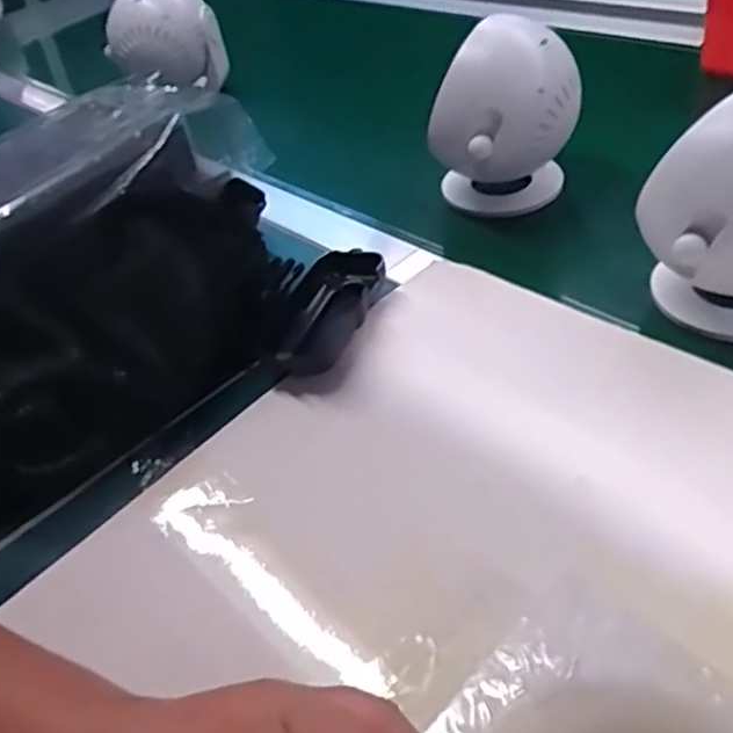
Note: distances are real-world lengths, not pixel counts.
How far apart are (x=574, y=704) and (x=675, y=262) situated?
23.7cm

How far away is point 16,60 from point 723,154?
3.959 feet

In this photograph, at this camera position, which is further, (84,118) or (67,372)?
(84,118)

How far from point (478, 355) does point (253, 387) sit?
0.138 metres

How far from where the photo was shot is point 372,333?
0.473 m

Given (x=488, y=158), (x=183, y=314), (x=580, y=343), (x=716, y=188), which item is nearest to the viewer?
(x=716, y=188)

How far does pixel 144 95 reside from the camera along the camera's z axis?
566 millimetres

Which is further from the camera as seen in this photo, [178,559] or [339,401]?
[339,401]

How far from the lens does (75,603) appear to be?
379mm

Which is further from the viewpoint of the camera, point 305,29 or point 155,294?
point 305,29

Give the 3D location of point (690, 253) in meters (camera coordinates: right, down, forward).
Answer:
(0.169, -0.059, 0.391)

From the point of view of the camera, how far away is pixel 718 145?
1.200 ft

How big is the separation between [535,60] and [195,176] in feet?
0.838

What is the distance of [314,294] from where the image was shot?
0.502 metres

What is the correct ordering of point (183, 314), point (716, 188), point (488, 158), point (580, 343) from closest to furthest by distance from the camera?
point (716, 188)
point (580, 343)
point (183, 314)
point (488, 158)

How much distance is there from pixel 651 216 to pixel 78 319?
339 mm

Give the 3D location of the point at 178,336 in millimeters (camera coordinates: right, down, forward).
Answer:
(-119, -19, 467)

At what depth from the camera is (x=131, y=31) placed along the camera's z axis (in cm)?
73.6

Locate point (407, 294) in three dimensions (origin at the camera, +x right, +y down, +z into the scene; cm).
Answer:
(2.8, -4.9, 50.3)

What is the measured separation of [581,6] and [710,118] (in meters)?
0.575

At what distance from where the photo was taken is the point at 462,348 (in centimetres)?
44.4

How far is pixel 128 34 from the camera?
0.733m

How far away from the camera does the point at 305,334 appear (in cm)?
48.5
